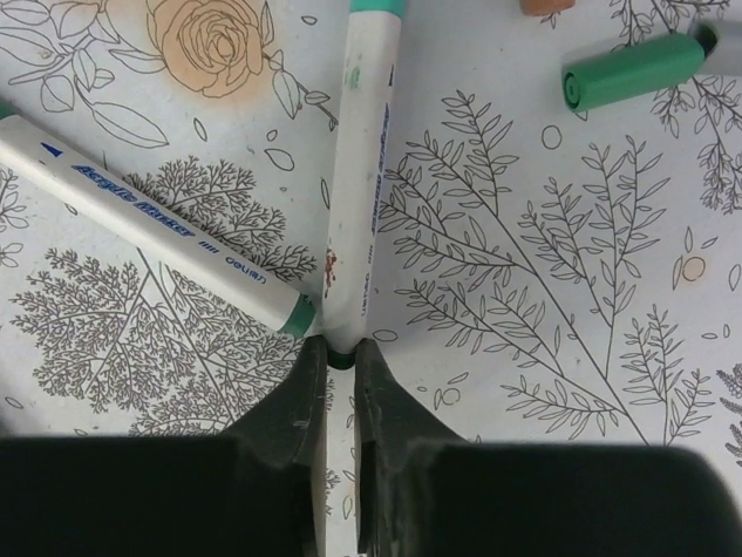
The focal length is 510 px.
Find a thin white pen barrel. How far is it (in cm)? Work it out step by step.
Pixel: (373, 26)
Edge pixels: (333, 179), (381, 184)
Apparent size = √((381 − 333)² + (184 − 179)²) = 48 px
True size ≈ 1.2 cm
Distance from the camera = focal length × true size / apparent size = 510 × 1.2 / 48 = 12.8 cm
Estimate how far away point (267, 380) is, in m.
0.156
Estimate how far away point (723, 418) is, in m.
0.170
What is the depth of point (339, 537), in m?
0.176
